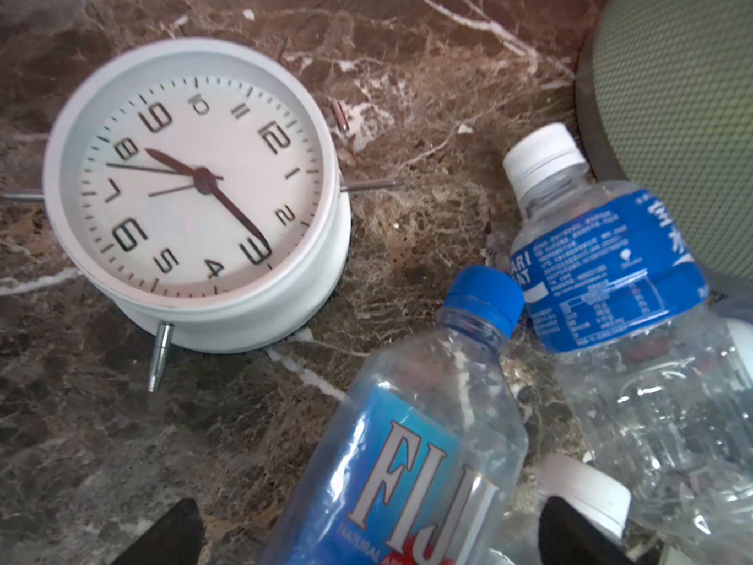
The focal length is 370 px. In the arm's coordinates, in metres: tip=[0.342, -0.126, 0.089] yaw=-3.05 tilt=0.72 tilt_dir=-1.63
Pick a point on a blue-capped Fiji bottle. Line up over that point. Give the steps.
Blue-capped Fiji bottle: pixel (399, 473)
Where the gripper would land: (359, 509)
Gap right in the image ≈ 0.012 m
Gap up in the image ≈ 0.008 m
Image right, in the arm's axes = (cos(yaw), sin(yaw)) = (cos(-3.05), sin(-3.05)) = (-0.996, -0.091)
Image up, in the arm's axes = (-sin(yaw), cos(yaw)) = (0.091, -0.996)
Move = gap right × image right + gap up × image up = 0.012 × (-0.996, -0.091) + 0.008 × (0.091, -0.996) = (-0.011, -0.009) m
Goal = tip + move = (0.342, -0.126) + (-0.011, -0.009) = (0.331, -0.135) m
Distance to move = √((-0.011)² + (-0.009)²) = 0.014 m
Lined up to begin with (within 0.02 m)? 0.014 < 0.02, so yes
